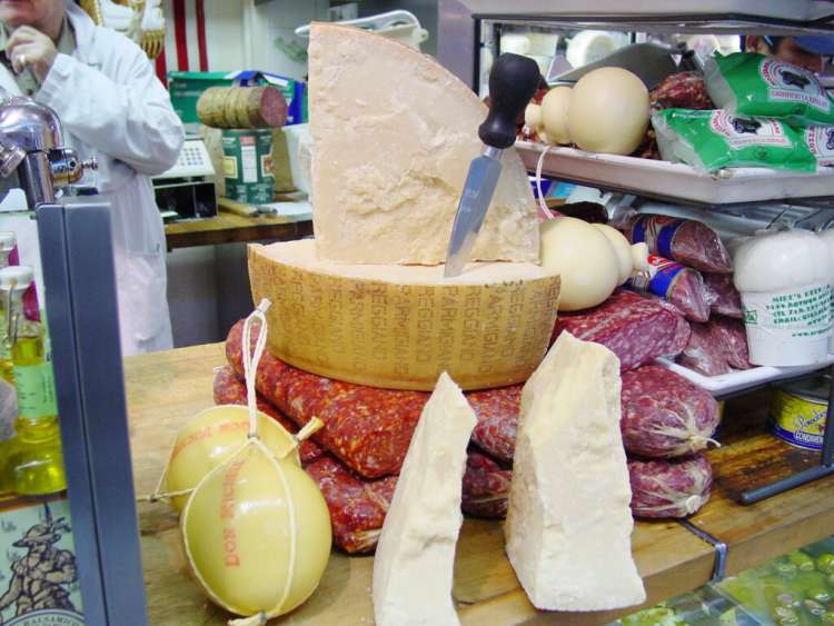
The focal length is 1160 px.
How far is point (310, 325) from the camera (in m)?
1.435
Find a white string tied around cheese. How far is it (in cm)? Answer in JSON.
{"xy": [254, 360], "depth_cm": 130.4}
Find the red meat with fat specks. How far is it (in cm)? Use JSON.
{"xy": [370, 413], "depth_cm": 138.4}
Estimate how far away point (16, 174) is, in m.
1.142
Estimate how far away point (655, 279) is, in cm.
167.3
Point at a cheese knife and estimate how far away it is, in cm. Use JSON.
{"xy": [495, 141], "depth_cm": 137.6}
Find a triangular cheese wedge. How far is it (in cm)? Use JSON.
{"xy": [572, 486], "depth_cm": 125.5}
